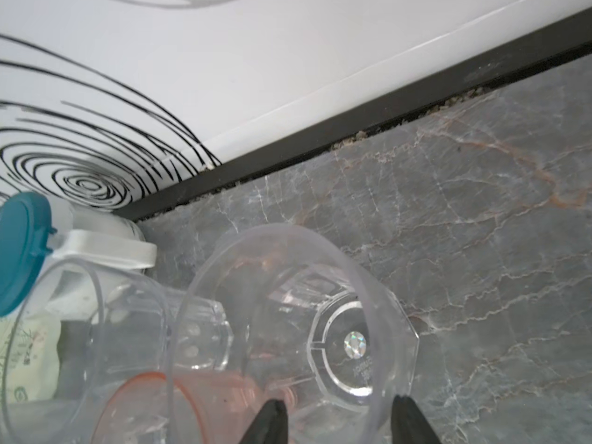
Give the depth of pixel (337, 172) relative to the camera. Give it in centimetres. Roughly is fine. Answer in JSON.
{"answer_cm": 21}
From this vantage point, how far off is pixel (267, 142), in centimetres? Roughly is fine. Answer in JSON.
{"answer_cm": 28}
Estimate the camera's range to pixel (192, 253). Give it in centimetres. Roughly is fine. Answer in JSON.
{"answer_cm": 27}
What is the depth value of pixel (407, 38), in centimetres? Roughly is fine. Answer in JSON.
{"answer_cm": 19}
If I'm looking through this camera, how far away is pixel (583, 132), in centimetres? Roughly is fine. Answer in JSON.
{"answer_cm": 14}
